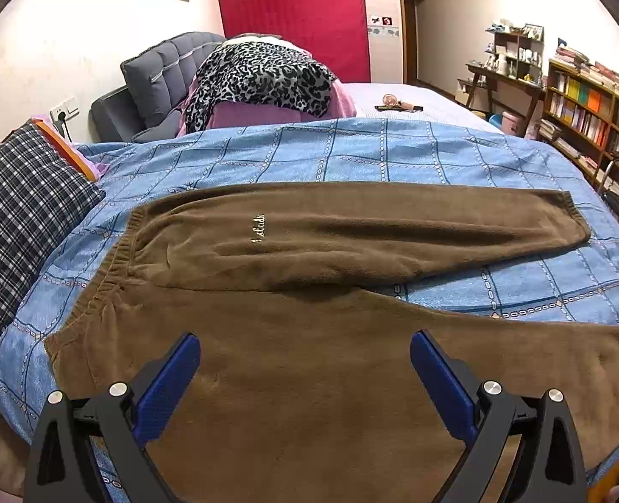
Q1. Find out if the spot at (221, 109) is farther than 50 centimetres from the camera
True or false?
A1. True

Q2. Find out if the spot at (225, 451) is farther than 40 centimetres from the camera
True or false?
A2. False

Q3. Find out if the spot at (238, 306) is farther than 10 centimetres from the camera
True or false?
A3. True

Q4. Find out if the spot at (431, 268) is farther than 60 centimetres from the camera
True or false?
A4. False

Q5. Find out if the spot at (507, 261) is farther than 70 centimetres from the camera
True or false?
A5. False

